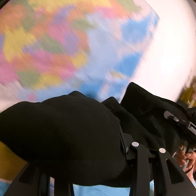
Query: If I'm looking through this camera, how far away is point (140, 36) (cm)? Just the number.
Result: 32.8
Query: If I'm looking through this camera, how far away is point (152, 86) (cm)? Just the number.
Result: 53.4
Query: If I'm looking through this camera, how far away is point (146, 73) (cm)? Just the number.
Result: 45.7
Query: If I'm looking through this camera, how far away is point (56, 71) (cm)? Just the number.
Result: 28.4
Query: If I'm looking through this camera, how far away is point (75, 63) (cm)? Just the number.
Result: 29.8
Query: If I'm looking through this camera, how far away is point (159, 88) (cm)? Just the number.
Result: 59.1
